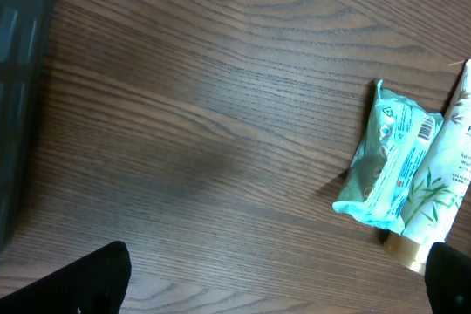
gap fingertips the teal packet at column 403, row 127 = 19.8 cm
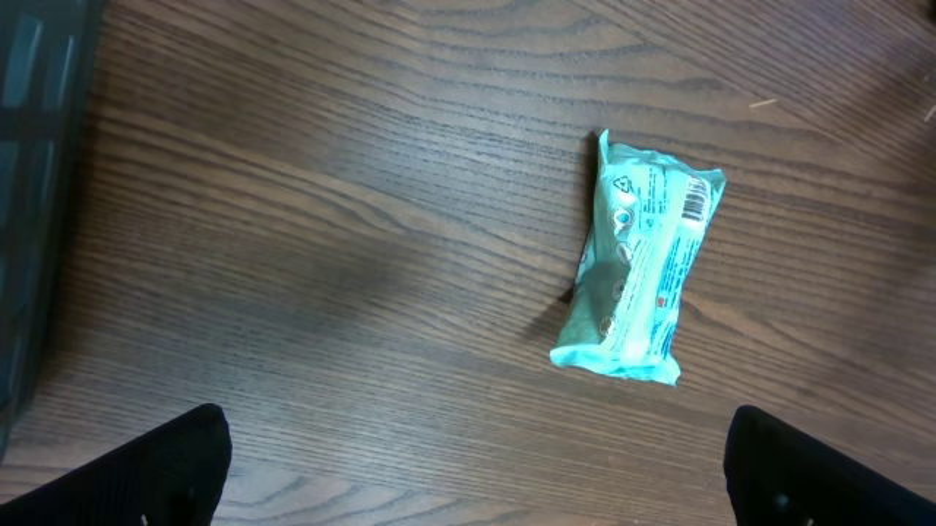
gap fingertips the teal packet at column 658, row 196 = 18.7 cm
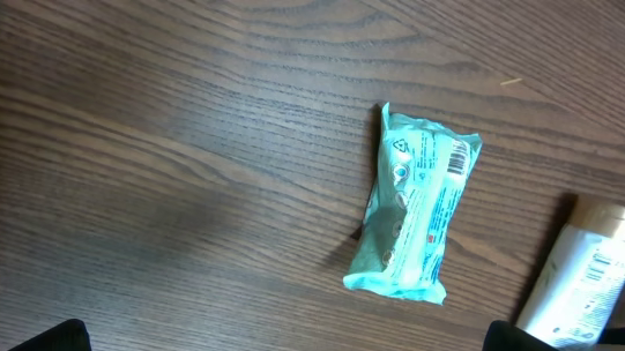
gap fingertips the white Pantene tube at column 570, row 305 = 31.7 cm
